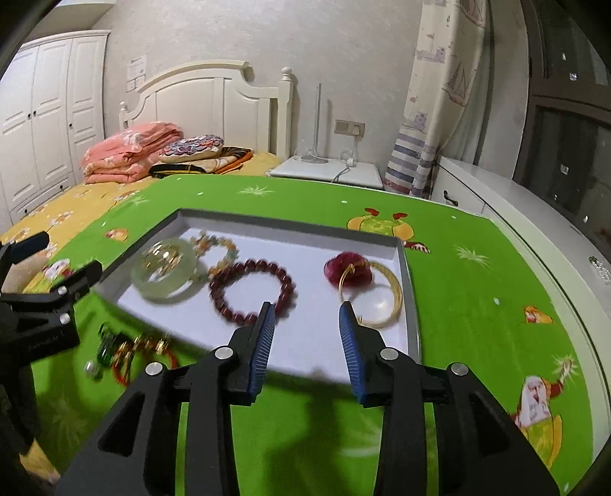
The 3D distance between point (177, 110) and point (150, 243) comes to 1.601 m.
Point (353, 157) and point (433, 325) sit about 1.304 m from each other.
Comparing point (141, 177) with point (433, 325), the nearer to the camera is point (433, 325).
Between point (170, 119) and point (150, 243), the nearer to the camera turns out to be point (150, 243).
In camera coordinates, point (173, 81) has a depth of 1.127 m.
The estimated distance from point (170, 119) to point (173, 81) is 0.294 m.
The distance from the camera to point (353, 157) is 1.316 m.
